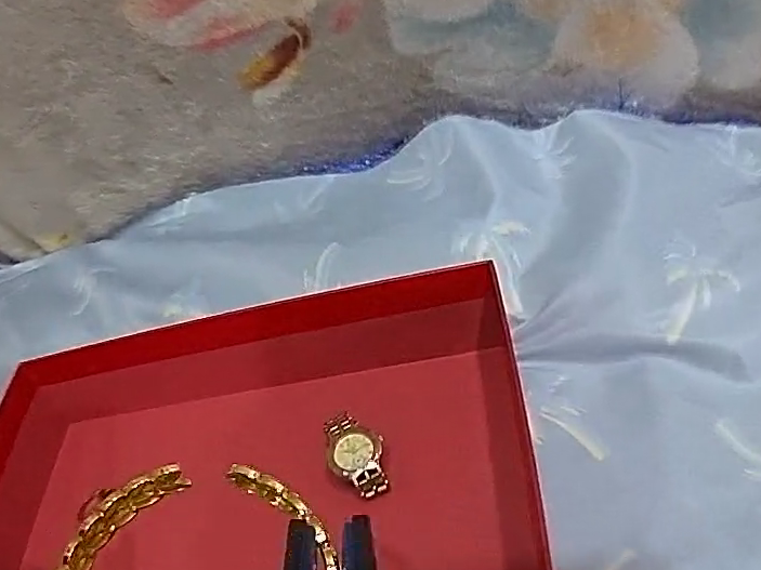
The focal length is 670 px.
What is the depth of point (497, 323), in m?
0.274
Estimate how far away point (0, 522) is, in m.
0.286
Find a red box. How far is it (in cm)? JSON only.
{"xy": [414, 355], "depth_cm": 30.2}
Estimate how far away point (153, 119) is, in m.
0.393
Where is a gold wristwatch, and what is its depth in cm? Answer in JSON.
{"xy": [354, 448], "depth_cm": 26.3}
